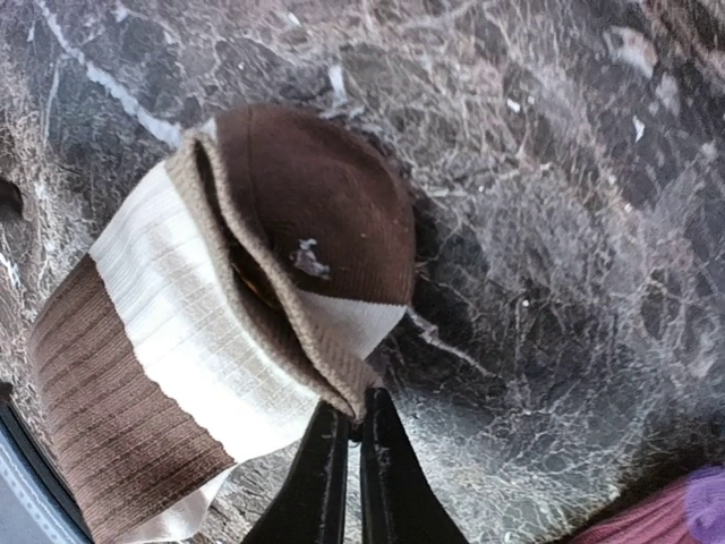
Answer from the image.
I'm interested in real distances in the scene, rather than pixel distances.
**Question:** Please estimate how far pixel [187, 329] lies from pixel [49, 333]. A rough figure will do. Tell me briefly.
**Answer:** About 6 centimeters.

**Question:** Along the viewing direction, how far away is pixel [187, 329]? A rough figure will do. Tell me briefly.
**Answer:** Somewhere near 9 centimeters.

**Question:** Depth of pixel [474, 416] from the viewer? A rough figure will do. Tell me briefly.
**Answer:** Depth: 10 centimeters.

**Question:** distance from camera to pixel [598, 43]? A rough figure will do. Tell me briefly.
**Answer:** 8 centimeters, roughly.

**Question:** What's the distance between pixel [283, 295] and pixel [474, 416]? A rough figure will do. Tell me briefly.
**Answer:** Around 7 centimeters.

**Question:** Judging from the image, how far is pixel [670, 124] from pixel [598, 43]? A rough figure will do. Tell me briefly.
**Answer:** Somewhere around 3 centimeters.

